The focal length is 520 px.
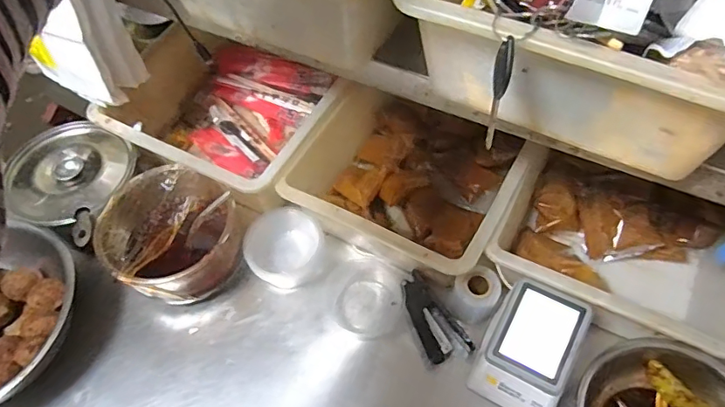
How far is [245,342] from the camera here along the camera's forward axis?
67.4 centimetres

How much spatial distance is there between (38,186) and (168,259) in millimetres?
205

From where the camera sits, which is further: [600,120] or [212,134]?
[212,134]

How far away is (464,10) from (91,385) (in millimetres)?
618

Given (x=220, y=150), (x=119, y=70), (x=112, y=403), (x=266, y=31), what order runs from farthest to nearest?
(x=220, y=150) > (x=119, y=70) > (x=112, y=403) > (x=266, y=31)

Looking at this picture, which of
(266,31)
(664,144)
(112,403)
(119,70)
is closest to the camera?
(664,144)

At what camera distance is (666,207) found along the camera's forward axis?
0.682 metres

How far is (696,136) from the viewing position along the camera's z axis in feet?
1.183

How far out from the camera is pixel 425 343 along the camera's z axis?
0.650m

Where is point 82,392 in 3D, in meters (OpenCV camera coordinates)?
(-0.349, 0.236, 0.645)

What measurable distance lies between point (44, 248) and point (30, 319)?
12.1 cm

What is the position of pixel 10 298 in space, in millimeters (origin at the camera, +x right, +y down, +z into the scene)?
(-473, 127, 695)

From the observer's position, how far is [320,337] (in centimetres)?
66.5

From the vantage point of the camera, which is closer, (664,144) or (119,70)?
(664,144)

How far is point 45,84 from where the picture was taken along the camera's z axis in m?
1.129

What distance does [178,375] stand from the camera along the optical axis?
65.1cm

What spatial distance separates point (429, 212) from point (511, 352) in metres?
0.246

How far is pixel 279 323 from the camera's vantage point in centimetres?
68.3

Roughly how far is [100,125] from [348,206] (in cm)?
37.0

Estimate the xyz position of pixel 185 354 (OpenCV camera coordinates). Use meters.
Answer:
(-0.228, 0.194, 0.666)

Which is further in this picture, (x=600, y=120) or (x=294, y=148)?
(x=294, y=148)

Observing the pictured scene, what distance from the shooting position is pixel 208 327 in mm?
688

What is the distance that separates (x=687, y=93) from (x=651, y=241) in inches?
15.04
